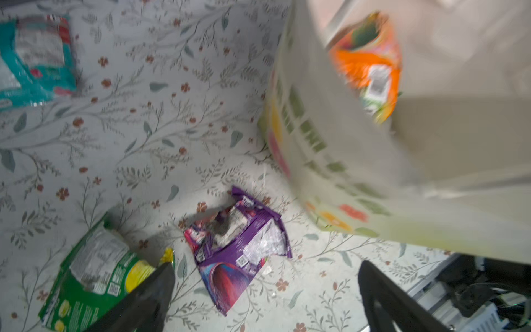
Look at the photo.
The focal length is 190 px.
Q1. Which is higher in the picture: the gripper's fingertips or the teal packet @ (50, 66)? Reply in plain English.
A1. In the picture, the teal packet @ (50, 66) appears higher than the gripper's fingertips.

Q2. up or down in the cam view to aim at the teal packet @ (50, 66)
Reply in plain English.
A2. Aiming the end effector at the teal packet @ (50, 66) requires, in the camera image, a move up.

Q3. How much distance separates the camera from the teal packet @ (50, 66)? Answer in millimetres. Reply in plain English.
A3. Measured from the camera, the teal packet @ (50, 66) is 273 millimetres away.

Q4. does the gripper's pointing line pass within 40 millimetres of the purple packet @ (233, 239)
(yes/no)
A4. No

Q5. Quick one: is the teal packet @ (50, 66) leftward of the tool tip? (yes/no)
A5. Yes

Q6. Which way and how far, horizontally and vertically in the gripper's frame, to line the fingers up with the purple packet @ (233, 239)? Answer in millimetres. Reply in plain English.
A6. To line the gripper up with the purple packet @ (233, 239) in its own frame, it should move 39 millimetres to the left and 98 millimetres down.

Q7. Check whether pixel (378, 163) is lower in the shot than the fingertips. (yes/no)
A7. No.

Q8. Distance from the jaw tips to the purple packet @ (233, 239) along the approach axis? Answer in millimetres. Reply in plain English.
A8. The fingertips would come level with the purple packet @ (233, 239) after a forward move of 114 millimetres.

